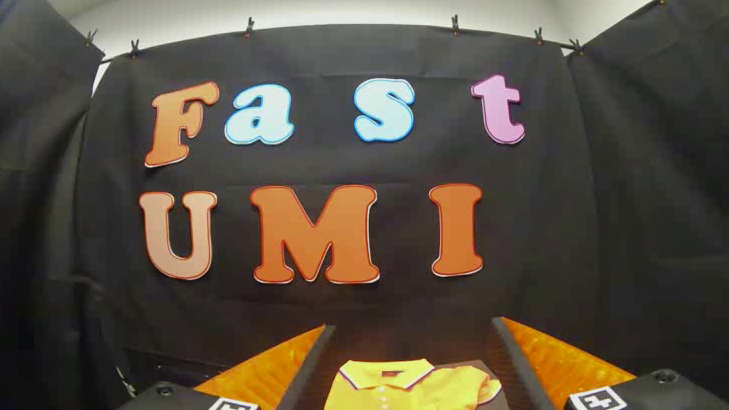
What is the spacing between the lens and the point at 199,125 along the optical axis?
1101 millimetres

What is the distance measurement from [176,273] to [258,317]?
13.38 inches

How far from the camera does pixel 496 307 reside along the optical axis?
0.983 m

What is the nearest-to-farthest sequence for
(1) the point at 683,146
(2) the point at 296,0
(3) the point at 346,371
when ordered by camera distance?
1. (3) the point at 346,371
2. (1) the point at 683,146
3. (2) the point at 296,0

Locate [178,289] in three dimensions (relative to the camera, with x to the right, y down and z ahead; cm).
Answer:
(-65.5, 33.4, 97.4)

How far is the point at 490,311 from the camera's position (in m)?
0.980

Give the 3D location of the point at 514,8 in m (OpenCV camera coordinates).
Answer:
(1.142, -1.825, 1.977)

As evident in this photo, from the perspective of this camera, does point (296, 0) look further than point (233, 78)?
Yes

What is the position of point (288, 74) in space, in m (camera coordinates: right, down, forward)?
(-0.312, -0.576, 1.167)

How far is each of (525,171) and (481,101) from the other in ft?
1.192

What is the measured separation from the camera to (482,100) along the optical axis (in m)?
1.173

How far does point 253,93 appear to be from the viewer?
113.8 centimetres

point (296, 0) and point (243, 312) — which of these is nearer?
point (243, 312)

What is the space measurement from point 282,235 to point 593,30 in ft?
8.504

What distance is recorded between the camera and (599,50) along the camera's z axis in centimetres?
109.5

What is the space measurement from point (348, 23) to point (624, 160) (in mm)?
1350

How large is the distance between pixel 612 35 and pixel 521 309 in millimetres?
1461

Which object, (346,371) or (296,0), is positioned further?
(296,0)

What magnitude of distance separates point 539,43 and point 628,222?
3.603 ft

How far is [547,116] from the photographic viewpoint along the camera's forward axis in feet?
3.855

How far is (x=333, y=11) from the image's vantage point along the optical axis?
175.9 cm

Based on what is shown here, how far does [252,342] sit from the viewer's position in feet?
3.095

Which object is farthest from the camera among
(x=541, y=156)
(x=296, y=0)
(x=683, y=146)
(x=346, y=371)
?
(x=296, y=0)
